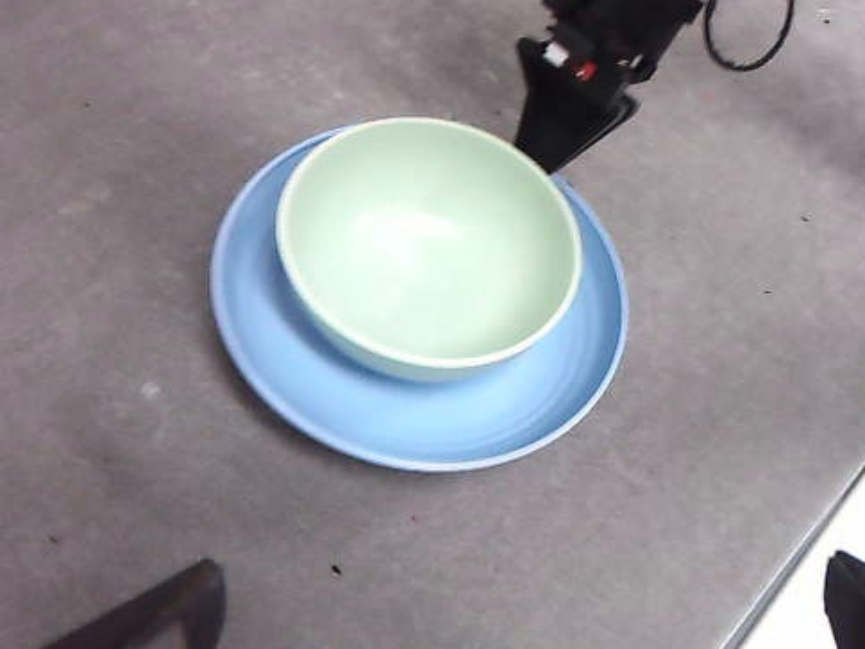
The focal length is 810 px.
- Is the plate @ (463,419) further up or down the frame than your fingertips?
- up
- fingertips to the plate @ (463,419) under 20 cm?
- no
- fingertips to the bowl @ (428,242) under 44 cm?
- yes
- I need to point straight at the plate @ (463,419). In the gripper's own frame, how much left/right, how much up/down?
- left by 3.4 cm / down by 9.0 cm
